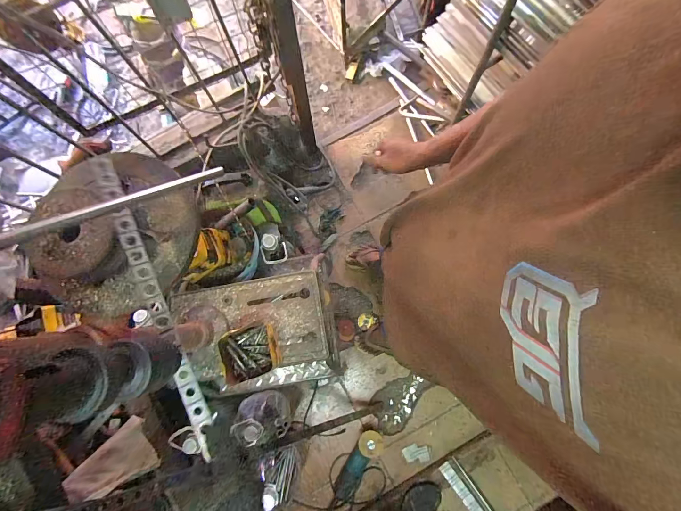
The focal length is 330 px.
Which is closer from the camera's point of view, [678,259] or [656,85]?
[678,259]

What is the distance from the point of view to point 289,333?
827 mm

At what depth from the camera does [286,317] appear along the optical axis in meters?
0.840

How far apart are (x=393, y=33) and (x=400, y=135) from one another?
18.96 inches

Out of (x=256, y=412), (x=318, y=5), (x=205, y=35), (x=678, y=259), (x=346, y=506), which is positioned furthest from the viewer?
(x=318, y=5)

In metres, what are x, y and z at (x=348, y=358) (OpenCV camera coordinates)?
(0.030, 0.396, 1.276)

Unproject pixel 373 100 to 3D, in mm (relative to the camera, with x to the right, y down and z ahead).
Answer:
(156, -726, 1561)

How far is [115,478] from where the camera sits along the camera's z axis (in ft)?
2.412

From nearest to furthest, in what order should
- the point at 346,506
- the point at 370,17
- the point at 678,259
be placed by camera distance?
the point at 678,259 < the point at 346,506 < the point at 370,17

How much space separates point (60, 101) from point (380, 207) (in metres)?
1.088

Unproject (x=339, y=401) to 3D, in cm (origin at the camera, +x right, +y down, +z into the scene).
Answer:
(-0.4, 55.6, 126.8)

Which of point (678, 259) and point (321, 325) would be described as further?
point (321, 325)

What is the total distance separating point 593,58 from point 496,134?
0.215 feet

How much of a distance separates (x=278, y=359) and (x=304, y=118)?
0.897 metres

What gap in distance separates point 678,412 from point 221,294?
852mm

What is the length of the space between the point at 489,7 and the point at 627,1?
0.823 metres

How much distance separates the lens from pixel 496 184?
236 mm

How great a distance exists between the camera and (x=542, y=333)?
176 mm

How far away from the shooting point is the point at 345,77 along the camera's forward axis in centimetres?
160.3

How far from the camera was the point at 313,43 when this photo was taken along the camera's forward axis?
165.5 cm

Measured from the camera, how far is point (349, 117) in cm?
156.1

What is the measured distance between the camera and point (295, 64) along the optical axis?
1008 mm

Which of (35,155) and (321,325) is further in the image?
(35,155)
